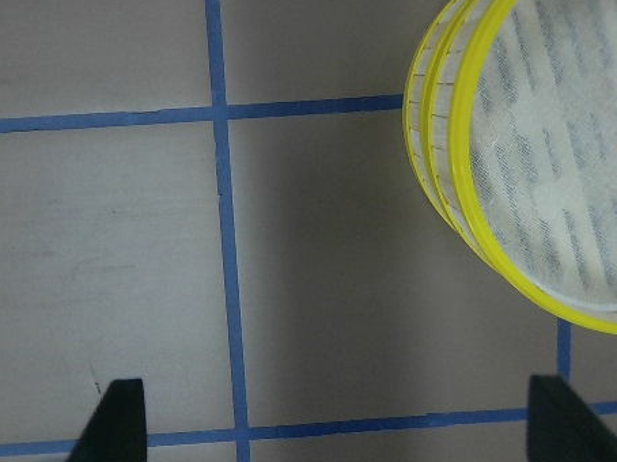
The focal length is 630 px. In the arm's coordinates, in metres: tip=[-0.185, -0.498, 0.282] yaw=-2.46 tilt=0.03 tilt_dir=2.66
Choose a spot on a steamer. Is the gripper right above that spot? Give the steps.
Steamer: at (586, 110)
Where the gripper would land: (296, 194)
Offset right in the image ≈ 0.159 m
Offset up in the image ≈ 0.061 m
Image right, in the arm's axes = (cos(yaw), sin(yaw)) = (cos(-2.46), sin(-2.46)) = (-0.777, -0.630)
Image up, in the arm's axes = (-sin(yaw), cos(yaw)) = (0.630, -0.777)
Move = offset right × image right + offset up × image up = 0.159 × (-0.777, -0.630) + 0.061 × (0.630, -0.777) = (-0.085, -0.148) m
New position = tip + move = (-0.185, -0.498) + (-0.085, -0.148) = (-0.270, -0.646) m
Distance to move = √((-0.085)² + (-0.148)²) = 0.171 m
Lined up (within 0.02 m)? 0.171 ≥ 0.02, so no
